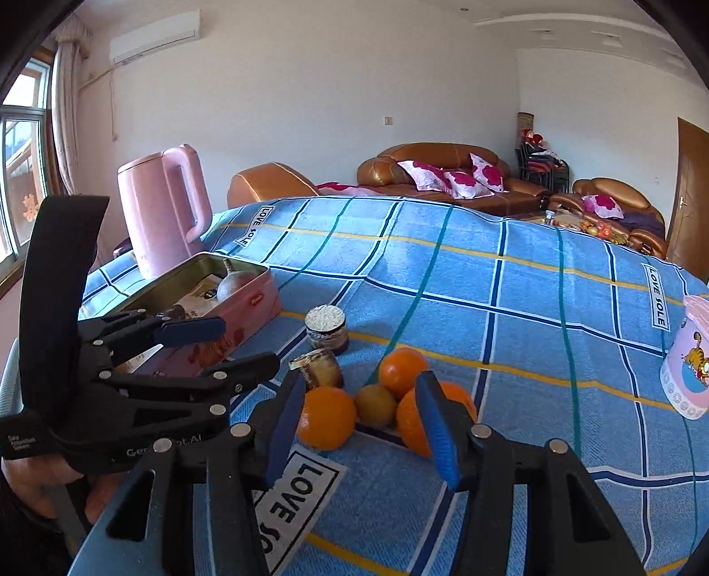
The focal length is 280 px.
* **point (350, 115) distance from lens (cm):** 222.3
* **depth to point (359, 287) (cm):** 29.3
* **true distance point (165, 331) to point (359, 287) (cm):** 19.6
* **lens-to-point (201, 362) distance (cm):** 19.5
